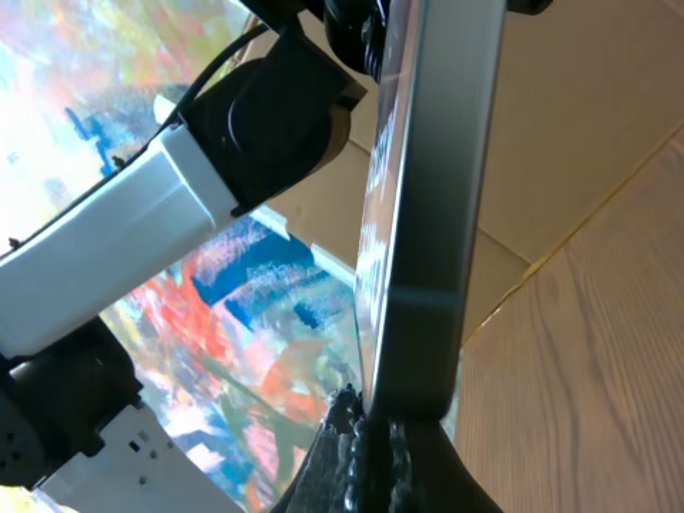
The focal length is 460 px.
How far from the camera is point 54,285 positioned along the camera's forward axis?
26.3 cm

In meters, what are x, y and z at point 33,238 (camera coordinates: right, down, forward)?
(-0.166, -0.010, 0.257)

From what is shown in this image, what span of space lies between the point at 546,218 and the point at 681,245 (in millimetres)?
261

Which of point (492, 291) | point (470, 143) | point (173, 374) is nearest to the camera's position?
point (470, 143)

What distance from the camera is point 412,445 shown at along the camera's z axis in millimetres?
69

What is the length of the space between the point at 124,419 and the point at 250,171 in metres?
0.228

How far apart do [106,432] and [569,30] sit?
0.674 metres

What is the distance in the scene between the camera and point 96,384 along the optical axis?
1.089ft

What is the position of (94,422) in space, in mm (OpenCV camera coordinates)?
(-168, 113, 322)

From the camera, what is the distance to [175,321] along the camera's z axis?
3.560ft

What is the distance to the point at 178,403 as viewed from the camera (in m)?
1.203

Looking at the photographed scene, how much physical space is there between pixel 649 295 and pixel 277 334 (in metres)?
0.722

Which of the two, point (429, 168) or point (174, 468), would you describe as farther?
point (174, 468)

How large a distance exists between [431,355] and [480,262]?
74.1cm

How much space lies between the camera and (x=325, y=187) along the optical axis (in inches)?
31.97

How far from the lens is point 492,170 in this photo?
0.700 metres

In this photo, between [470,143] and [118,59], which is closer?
[470,143]

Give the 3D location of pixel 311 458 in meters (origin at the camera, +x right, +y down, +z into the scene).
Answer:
(-0.004, 0.029, 0.067)

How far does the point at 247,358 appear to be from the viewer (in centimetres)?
105.9

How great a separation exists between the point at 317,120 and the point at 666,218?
47.4 cm

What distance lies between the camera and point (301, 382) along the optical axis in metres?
1.039

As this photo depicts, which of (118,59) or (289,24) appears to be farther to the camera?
(118,59)

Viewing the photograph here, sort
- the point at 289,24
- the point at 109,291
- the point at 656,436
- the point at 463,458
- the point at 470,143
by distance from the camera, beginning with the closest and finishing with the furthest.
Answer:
the point at 470,143
the point at 289,24
the point at 109,291
the point at 656,436
the point at 463,458
